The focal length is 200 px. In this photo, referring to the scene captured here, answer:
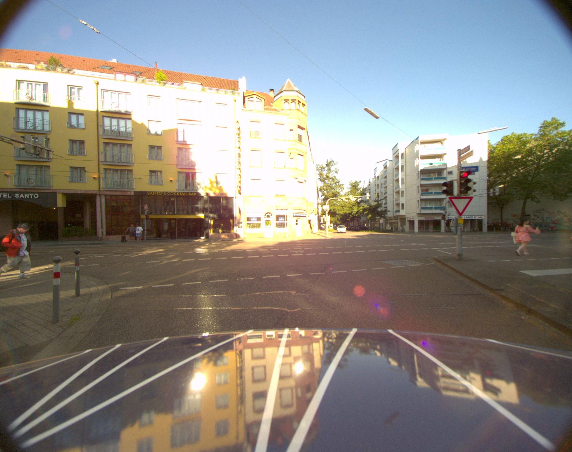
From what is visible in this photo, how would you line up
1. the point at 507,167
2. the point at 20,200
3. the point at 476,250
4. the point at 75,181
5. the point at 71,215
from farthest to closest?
the point at 507,167
the point at 71,215
the point at 20,200
the point at 75,181
the point at 476,250

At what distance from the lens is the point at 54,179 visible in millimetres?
19905

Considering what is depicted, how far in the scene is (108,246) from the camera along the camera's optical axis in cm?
1716

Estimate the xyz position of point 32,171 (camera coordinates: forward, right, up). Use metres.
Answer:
(19.81, -25.07, 5.55)

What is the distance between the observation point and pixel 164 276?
21.6 feet

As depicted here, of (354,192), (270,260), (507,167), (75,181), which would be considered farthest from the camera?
(354,192)

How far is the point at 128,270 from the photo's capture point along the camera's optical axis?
24.9 feet

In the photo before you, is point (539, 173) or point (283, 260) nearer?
point (283, 260)

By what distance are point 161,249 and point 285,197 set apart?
49.3 feet

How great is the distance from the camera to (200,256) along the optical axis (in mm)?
10321

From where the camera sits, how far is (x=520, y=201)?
43536 millimetres

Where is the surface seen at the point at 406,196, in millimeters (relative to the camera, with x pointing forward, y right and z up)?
(43694, 25887, 6808)

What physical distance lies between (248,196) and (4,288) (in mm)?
19784

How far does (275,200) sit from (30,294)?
2119cm

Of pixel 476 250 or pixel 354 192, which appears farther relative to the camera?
pixel 354 192

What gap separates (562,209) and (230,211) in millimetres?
60453

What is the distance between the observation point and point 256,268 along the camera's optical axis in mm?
7450

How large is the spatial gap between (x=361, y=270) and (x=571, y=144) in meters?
52.8

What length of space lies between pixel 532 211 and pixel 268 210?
55985 mm

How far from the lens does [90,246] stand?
1711cm

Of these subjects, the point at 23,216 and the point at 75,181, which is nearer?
the point at 75,181

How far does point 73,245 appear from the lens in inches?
722

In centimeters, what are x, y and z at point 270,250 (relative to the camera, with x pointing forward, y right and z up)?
(1251, -101, -138)
